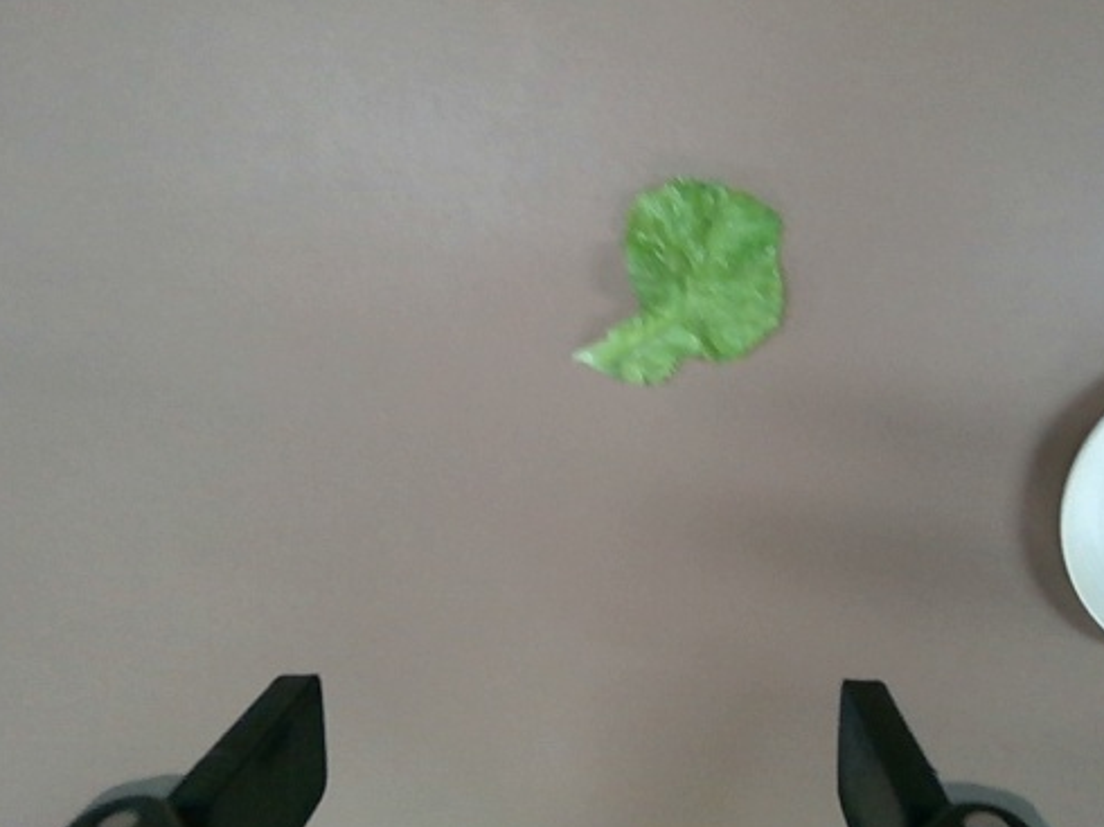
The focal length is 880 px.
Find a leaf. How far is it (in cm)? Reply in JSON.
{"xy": [701, 244], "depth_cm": 61.0}
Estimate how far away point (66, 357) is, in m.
0.659
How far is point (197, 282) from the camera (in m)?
0.644
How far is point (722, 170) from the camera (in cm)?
61.1
